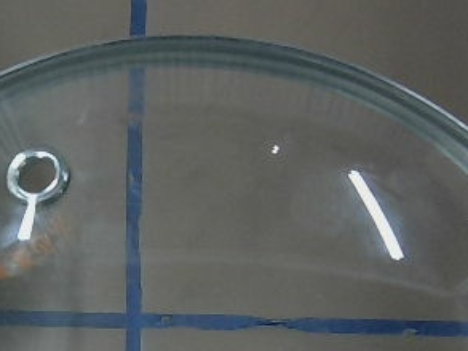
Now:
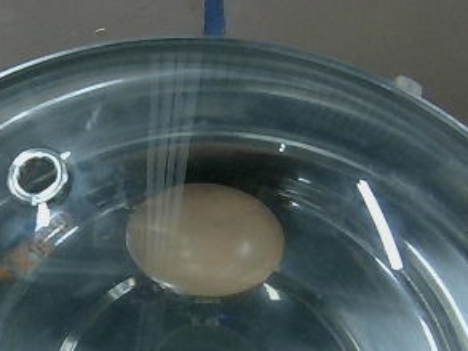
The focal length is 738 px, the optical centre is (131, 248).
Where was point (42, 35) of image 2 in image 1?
out of view
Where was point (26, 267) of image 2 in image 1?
moved
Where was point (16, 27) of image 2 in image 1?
out of view
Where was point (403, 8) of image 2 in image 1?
out of view
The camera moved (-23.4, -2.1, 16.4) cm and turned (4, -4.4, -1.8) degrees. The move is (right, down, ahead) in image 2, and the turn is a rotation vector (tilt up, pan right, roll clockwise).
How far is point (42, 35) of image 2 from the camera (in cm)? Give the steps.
In image 1: out of view, so can't triangulate
Estimated depth ≈ 35.5 cm
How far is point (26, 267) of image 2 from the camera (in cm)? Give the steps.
In image 1: it moved, so can't triangulate
Estimated depth ≈ 26.9 cm
